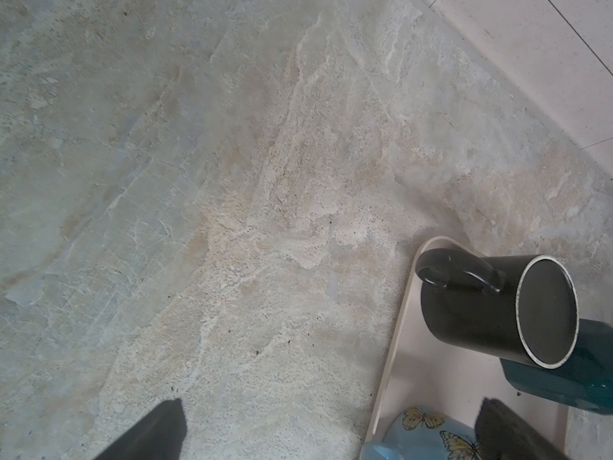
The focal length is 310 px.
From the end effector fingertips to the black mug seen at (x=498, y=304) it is 189 mm.
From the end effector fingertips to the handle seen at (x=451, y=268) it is 178 mm.
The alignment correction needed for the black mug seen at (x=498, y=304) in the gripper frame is 128 mm to the right and 61 mm down.
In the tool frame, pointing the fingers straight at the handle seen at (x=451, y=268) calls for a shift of 95 mm to the right and 43 mm down.
